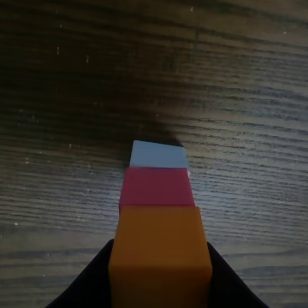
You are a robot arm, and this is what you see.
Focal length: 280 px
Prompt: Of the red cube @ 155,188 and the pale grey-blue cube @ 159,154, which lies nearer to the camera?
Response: the red cube

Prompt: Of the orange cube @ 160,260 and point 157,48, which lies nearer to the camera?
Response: the orange cube @ 160,260

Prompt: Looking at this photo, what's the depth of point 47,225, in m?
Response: 0.158 meters

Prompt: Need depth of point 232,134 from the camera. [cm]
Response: 13.7 centimeters

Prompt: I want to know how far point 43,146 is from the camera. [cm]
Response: 13.9 centimeters

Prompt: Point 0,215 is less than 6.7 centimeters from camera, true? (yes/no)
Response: no

